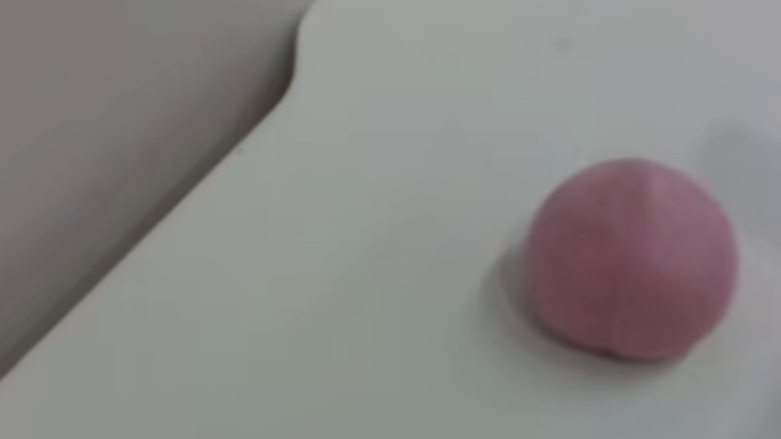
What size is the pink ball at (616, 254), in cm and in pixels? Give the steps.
True size ≈ 6.3 cm
Endpoints: (532, 226), (732, 293)
Apparent size = √((732 − 532)² + (293 − 226)²) = 211 px
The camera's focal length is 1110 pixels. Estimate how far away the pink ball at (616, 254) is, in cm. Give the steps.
Distance = focal length × true size / apparent size = 1110 × 6.3 / 211 = 33.1 cm
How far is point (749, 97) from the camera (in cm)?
42.9
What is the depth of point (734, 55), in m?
0.443
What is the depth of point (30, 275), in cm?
40.8
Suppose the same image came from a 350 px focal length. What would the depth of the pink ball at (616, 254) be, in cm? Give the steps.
Distance = focal length × true size / apparent size = 350 × 6.3 / 211 = 10.5 cm
